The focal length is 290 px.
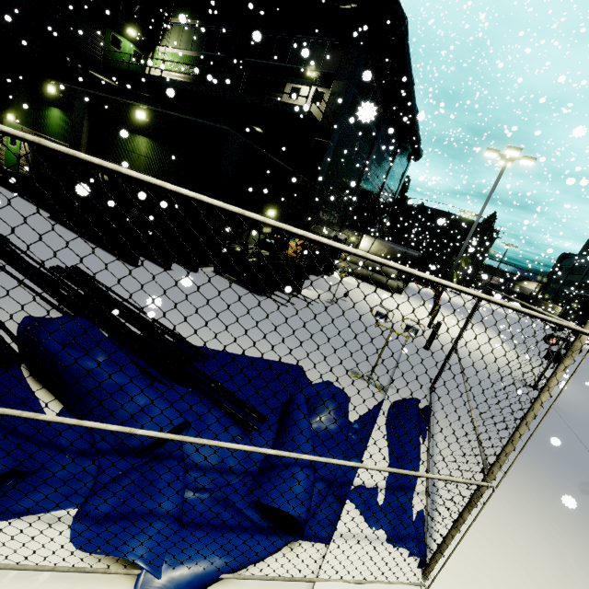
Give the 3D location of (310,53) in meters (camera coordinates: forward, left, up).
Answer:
(16.94, -0.93, 13.84)

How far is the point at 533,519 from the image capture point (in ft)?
14.9

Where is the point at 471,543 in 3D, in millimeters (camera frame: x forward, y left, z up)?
(3740, -2250, -3162)

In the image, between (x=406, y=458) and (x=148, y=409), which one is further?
(x=406, y=458)

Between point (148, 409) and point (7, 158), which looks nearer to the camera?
point (148, 409)

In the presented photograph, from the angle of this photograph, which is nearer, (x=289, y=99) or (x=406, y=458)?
(x=406, y=458)

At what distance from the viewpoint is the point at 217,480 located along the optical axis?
137 inches

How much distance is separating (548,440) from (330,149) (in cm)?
1612

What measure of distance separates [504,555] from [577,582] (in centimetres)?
99

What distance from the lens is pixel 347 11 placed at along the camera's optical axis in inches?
583

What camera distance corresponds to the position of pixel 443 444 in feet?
18.3

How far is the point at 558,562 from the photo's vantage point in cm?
393

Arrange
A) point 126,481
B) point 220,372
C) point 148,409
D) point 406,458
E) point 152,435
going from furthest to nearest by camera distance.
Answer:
point 220,372
point 406,458
point 148,409
point 126,481
point 152,435

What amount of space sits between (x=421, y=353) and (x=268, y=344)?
20.2 ft

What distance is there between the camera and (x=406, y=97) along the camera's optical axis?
69.3 ft

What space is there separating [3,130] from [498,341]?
22.1 meters

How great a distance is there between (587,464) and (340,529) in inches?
292

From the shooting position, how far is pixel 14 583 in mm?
2207

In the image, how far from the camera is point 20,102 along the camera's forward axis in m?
15.7

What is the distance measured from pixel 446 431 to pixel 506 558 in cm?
251

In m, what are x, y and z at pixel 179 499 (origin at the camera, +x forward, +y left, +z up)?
(2.93, 1.14, -2.03)

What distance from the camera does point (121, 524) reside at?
2635mm

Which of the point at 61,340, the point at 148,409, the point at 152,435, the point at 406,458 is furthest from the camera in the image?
the point at 406,458
